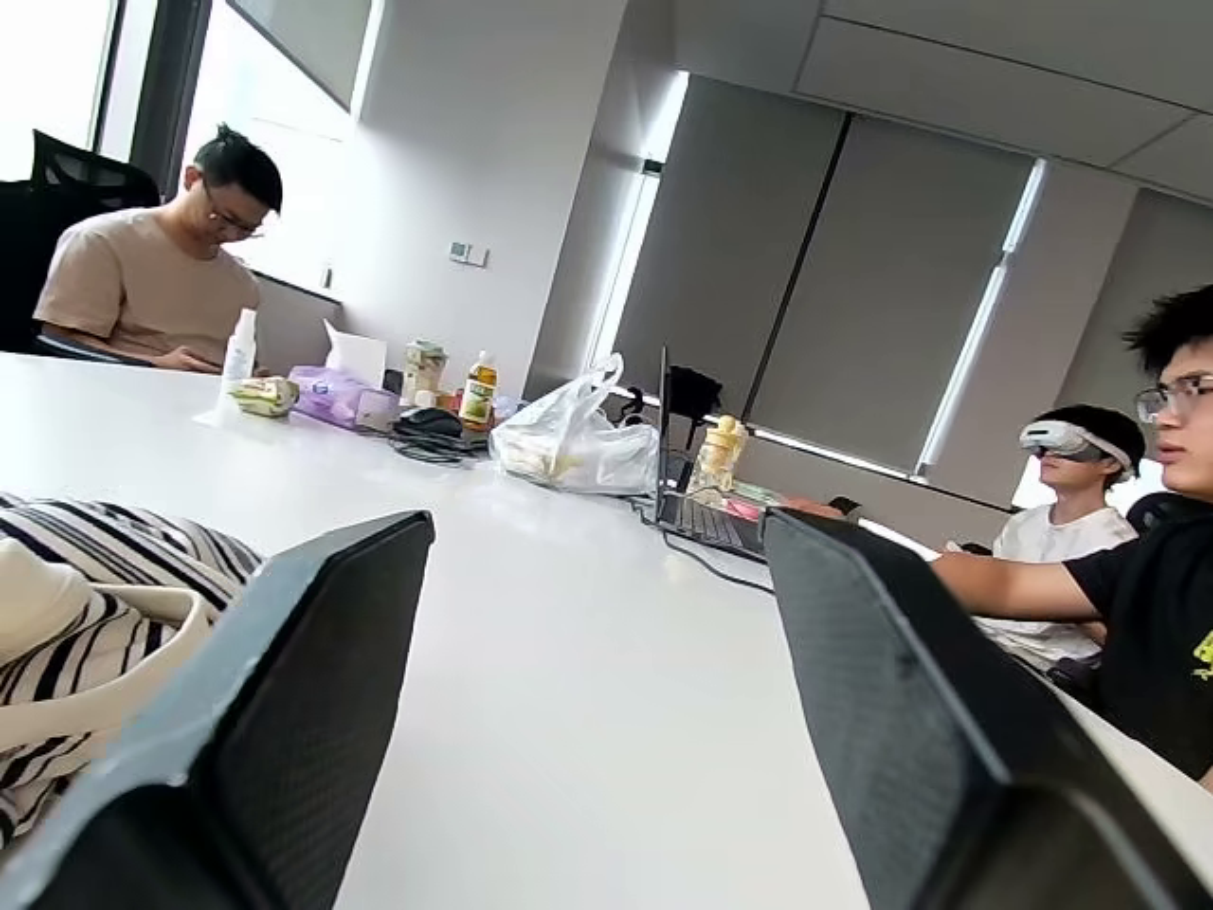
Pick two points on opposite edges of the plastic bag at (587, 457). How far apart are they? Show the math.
Physical size ~ 17.2 cm
Opposite edges: (549, 395), (609, 494)
Size in the image = sqrt((609 - 549)**2 + (494 - 395)**2) = 116 px
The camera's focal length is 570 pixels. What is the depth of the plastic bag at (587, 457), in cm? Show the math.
Depth = focal length * physical size / size in the image = 570 * 17.2 / 116 = 84.5 cm
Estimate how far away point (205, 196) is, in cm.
122.9
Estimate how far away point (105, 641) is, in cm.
14.2
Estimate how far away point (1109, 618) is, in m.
0.794
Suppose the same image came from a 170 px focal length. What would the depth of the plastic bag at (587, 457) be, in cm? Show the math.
Depth = focal length * physical size / size in the image = 170 * 17.2 / 116 = 25.2 cm
